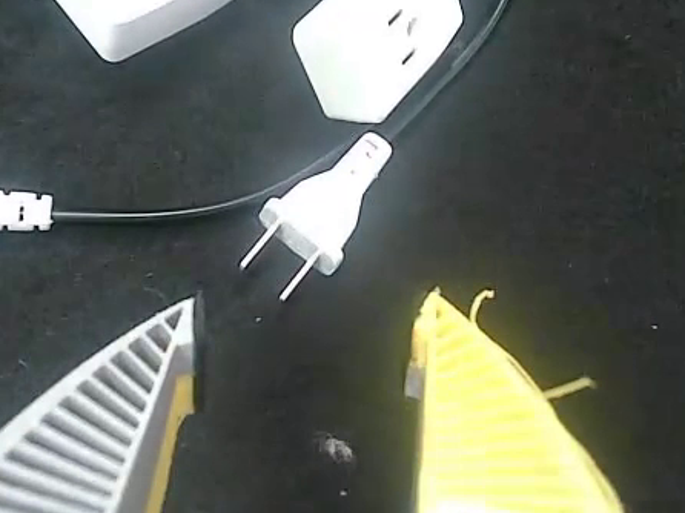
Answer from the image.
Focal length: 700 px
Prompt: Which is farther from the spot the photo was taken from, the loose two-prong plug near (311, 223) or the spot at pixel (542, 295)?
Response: spot at pixel (542, 295)

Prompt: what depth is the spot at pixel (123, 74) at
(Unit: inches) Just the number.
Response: 7.2

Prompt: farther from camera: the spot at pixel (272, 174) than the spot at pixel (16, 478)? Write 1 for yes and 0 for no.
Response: 1

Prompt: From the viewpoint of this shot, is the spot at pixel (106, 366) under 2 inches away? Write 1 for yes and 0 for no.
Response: 0

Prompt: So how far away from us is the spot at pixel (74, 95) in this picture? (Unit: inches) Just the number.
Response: 7.0

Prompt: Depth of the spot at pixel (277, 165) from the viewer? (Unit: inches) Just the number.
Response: 7.4

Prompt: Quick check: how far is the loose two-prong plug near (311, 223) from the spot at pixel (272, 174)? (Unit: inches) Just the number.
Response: 0.9

